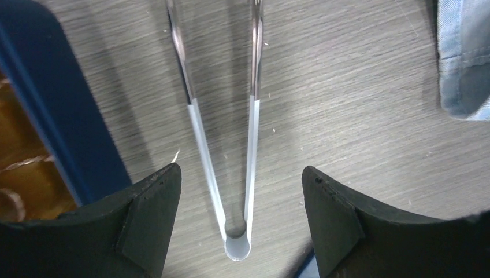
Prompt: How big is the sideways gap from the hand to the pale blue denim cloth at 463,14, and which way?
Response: right by 5.7 inches

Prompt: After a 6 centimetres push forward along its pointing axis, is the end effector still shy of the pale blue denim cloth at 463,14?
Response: yes

